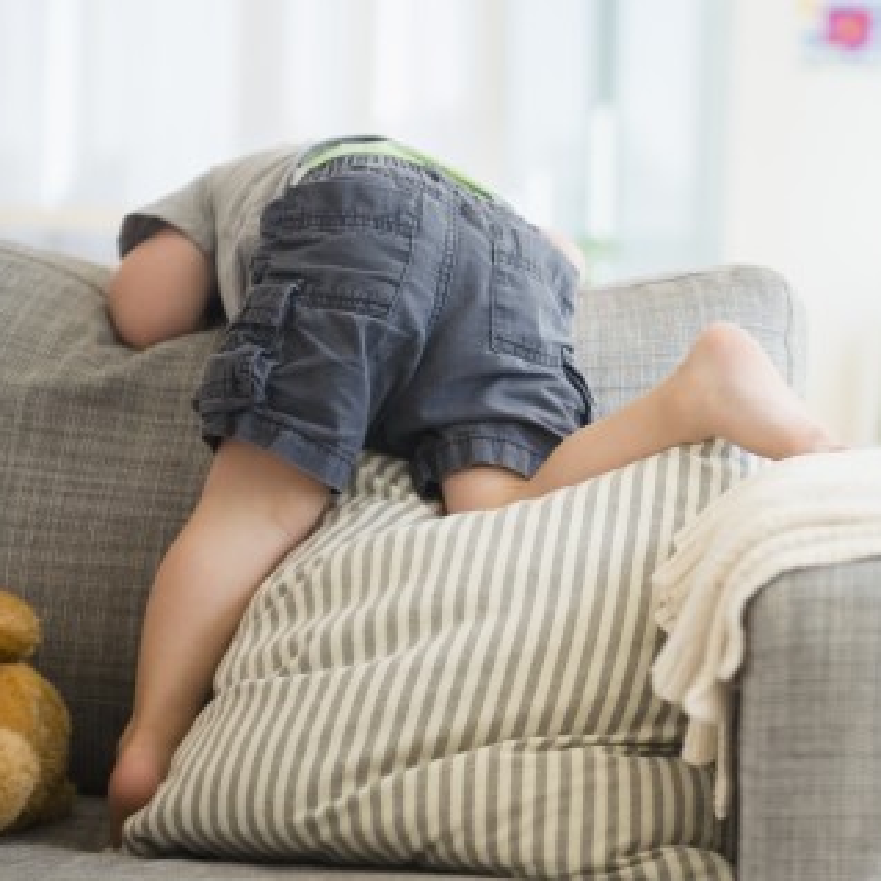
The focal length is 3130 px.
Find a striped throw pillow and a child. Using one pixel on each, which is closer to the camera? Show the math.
Striped throw pillow: pixel (462, 694), depth ≈ 216.3 cm
Child: pixel (374, 371), depth ≈ 242.6 cm
Depths: 216.3 < 242.6
Closer to the camera: striped throw pillow
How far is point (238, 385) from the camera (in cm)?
237.6
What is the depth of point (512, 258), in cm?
252.0
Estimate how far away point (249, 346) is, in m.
2.383
